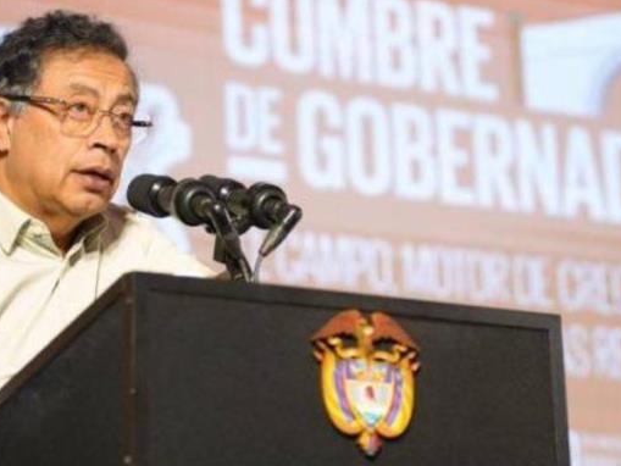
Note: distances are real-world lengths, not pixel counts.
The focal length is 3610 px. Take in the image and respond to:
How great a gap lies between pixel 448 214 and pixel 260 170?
0.68 metres

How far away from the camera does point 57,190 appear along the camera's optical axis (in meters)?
4.45

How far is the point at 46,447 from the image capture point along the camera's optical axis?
3632 mm

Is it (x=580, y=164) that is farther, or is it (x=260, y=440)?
(x=580, y=164)

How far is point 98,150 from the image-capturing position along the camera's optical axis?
443 centimetres

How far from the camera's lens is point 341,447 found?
366 cm

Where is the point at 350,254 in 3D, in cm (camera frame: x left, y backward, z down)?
(-9, -843, 5)

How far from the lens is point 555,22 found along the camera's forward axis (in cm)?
937

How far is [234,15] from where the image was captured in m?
8.44

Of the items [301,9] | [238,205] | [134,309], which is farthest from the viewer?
[301,9]

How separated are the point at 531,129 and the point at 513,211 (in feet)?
0.91

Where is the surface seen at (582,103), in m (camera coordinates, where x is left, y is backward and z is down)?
(-0.70, -9.32, -0.33)

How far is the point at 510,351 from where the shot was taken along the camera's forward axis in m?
3.99

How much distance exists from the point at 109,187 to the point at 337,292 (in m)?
0.81

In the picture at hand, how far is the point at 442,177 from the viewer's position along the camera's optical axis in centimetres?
882

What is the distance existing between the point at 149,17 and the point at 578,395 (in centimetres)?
155

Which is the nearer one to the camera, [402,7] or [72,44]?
[72,44]

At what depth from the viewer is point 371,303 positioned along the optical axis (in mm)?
3745

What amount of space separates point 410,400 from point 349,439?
11 centimetres

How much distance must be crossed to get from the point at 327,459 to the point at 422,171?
5156mm

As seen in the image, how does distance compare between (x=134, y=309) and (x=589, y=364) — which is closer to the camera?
(x=134, y=309)

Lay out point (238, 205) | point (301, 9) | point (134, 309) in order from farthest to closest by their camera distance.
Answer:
point (301, 9) > point (238, 205) > point (134, 309)

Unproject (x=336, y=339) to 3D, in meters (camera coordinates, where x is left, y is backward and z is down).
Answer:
(-0.03, -3.71, 0.11)
